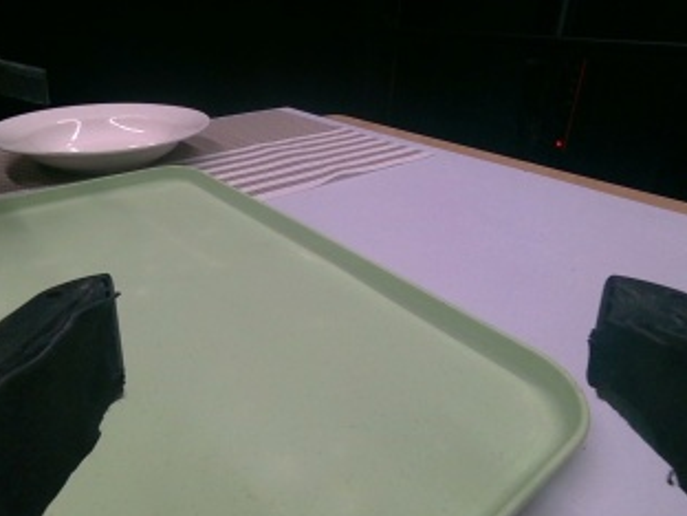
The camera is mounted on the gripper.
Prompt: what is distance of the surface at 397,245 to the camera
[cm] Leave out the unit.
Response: 34.0

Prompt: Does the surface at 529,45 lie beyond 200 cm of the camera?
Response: no

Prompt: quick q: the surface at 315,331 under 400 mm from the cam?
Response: yes

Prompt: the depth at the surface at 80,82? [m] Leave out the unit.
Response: 0.743

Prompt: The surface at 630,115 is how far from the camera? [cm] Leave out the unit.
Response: 107.2

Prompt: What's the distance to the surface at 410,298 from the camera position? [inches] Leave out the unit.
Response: 10.3

